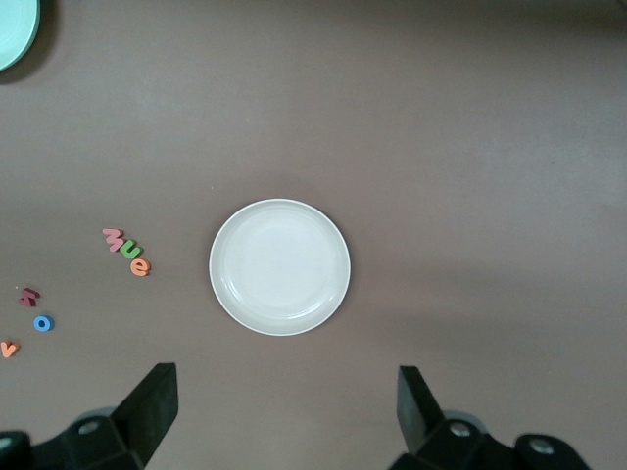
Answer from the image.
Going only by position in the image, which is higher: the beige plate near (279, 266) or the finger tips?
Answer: In the image, the beige plate near (279, 266) appears higher than the finger tips.
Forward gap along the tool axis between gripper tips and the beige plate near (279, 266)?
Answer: About 389 millimetres along the axis.
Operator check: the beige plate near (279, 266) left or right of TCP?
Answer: I'm going with left.
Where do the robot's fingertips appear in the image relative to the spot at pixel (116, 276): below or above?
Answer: In the image, the robot's fingertips are below the spot at pixel (116, 276).
